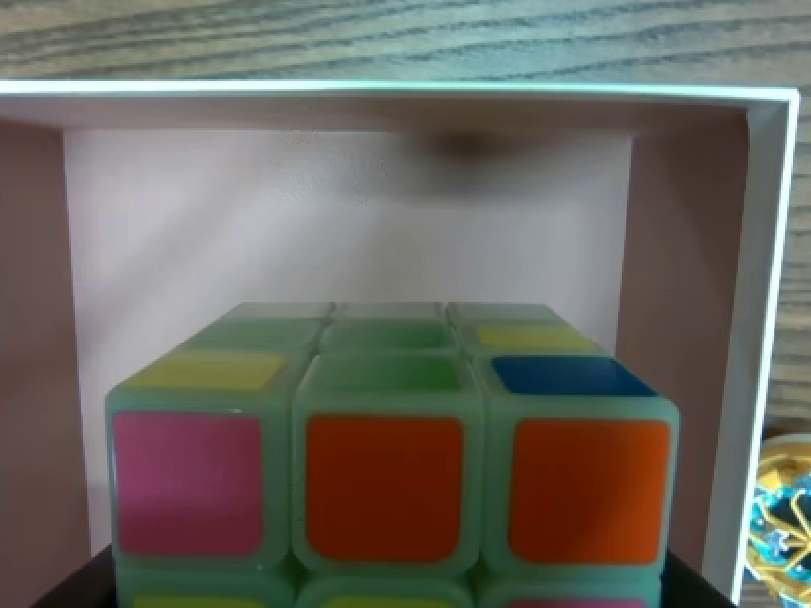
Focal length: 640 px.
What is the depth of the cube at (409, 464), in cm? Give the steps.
Actual span ≈ 1.8 cm
Opposite edges: (294, 464), (480, 464)
Span in the image = 480 - 294 = 186 px
Depth = focal length * actual span / span in the image = 640 * 1.8 / 186 = 6.2 cm
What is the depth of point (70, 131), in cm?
21.3
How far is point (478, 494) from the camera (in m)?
0.062
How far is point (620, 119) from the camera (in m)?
0.153
